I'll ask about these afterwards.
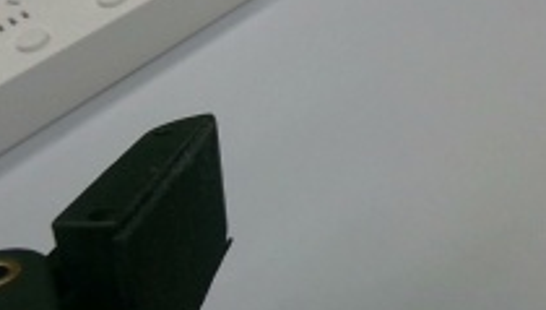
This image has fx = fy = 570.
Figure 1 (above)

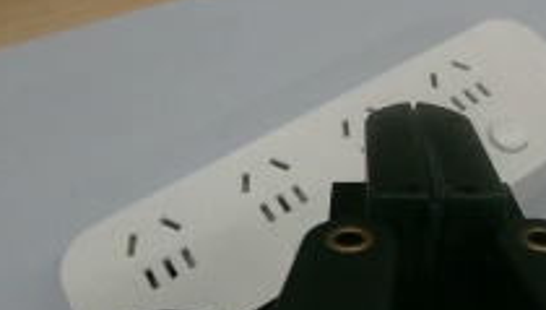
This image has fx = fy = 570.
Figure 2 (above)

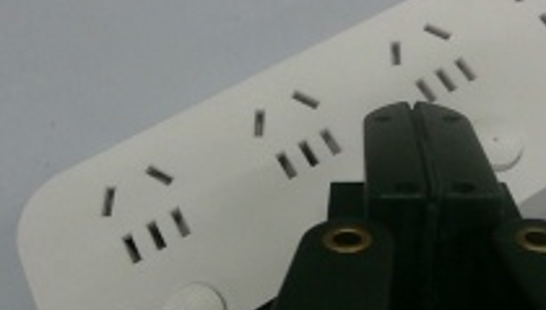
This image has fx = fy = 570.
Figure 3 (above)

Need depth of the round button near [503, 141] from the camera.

around 13.4 centimetres

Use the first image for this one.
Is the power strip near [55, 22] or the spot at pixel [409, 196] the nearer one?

the spot at pixel [409, 196]

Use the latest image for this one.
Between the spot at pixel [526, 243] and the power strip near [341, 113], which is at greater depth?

the power strip near [341, 113]

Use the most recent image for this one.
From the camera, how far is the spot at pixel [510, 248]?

around 7.2 centimetres

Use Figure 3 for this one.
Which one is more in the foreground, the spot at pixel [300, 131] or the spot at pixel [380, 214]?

the spot at pixel [380, 214]

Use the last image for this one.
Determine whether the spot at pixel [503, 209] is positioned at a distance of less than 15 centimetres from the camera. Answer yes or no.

yes

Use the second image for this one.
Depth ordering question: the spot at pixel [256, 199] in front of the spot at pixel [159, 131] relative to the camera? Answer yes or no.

yes

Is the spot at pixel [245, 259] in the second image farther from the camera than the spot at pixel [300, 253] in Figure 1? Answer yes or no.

no

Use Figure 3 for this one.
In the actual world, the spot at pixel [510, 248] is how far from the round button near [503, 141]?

around 6.9 centimetres

